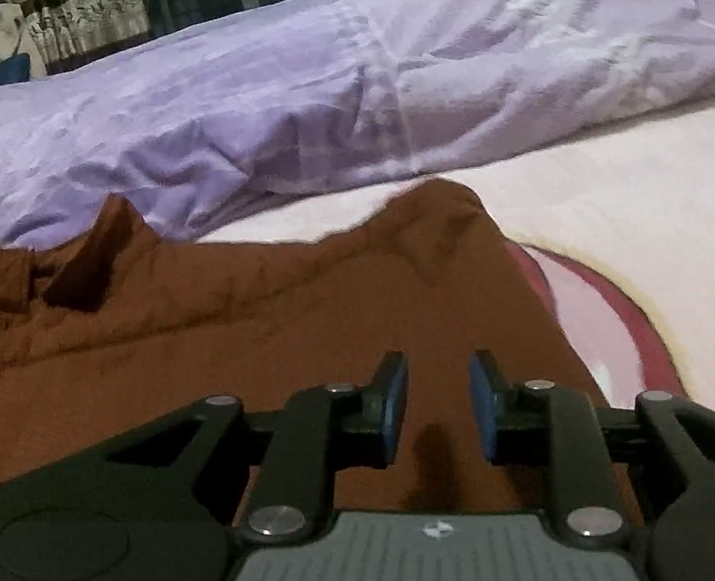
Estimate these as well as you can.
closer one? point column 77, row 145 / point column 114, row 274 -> point column 114, row 274
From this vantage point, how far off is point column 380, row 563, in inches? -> 2.1 in
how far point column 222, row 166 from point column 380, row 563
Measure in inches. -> 16.7 in
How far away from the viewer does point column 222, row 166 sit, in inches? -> 17.3 in
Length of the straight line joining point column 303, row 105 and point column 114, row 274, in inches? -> 7.9 in
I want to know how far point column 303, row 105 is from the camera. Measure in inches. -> 16.5 in
